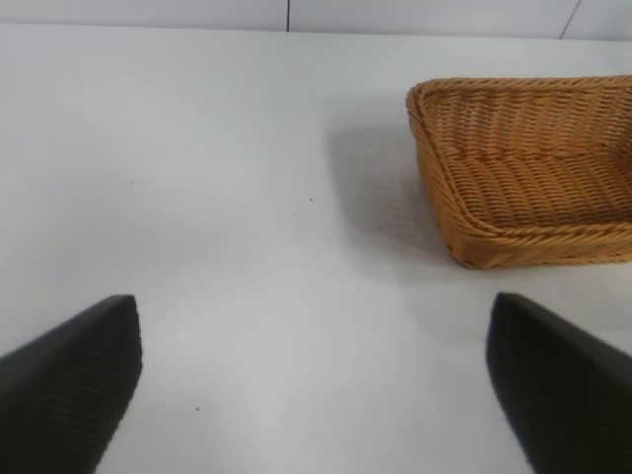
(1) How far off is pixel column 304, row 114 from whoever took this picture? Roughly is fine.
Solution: Around 577mm.
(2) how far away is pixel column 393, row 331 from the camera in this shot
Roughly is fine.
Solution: Around 418mm.
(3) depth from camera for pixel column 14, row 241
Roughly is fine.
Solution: 441mm.
